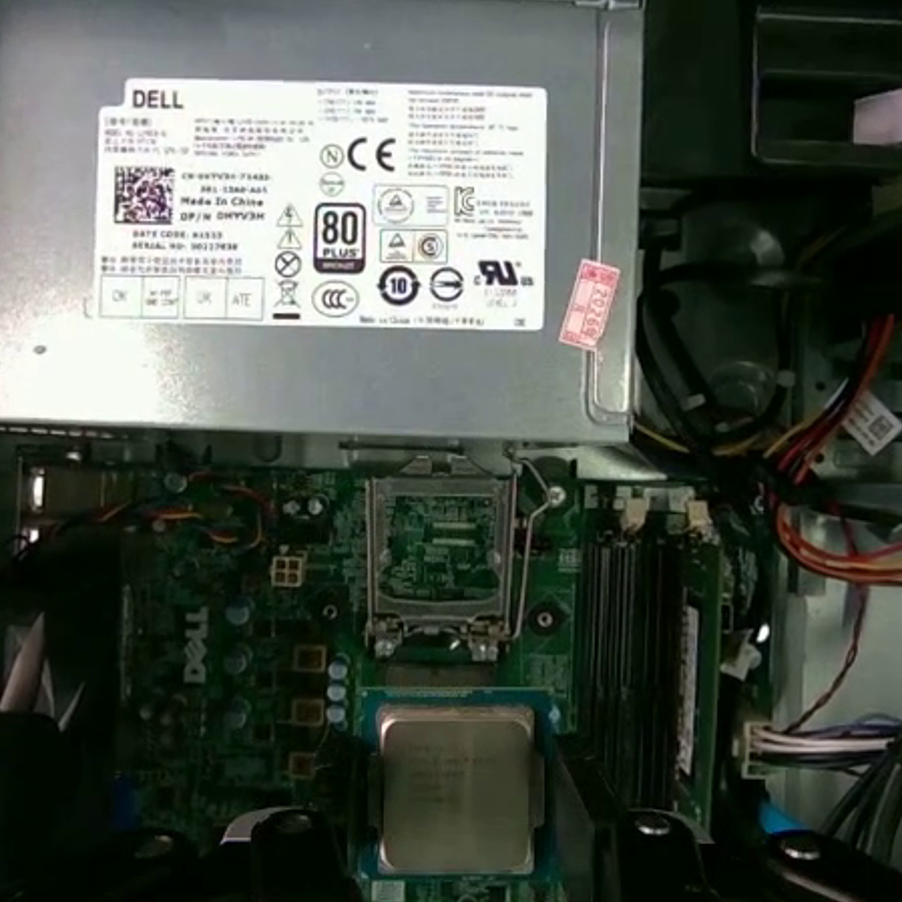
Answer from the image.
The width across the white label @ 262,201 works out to 4 cm.
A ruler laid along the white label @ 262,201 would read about 8 cm.
